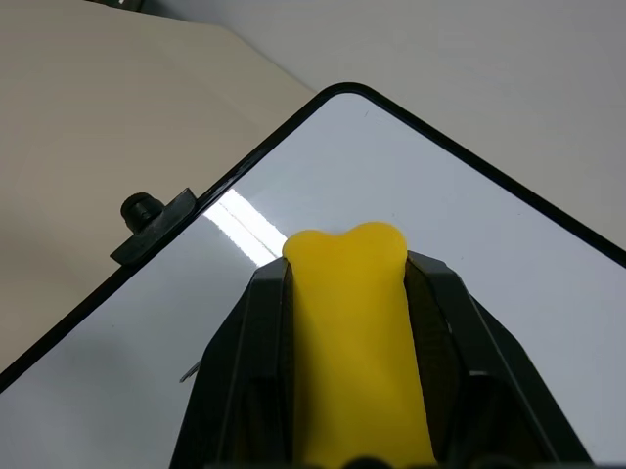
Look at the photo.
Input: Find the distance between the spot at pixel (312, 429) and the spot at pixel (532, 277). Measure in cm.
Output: 7.8
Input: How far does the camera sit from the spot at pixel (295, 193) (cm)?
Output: 13.2
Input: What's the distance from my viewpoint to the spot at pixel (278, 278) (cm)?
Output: 8.5
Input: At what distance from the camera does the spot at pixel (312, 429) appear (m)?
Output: 0.084
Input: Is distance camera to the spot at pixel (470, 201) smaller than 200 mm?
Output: Yes.
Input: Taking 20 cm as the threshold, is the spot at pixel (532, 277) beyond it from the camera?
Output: No.
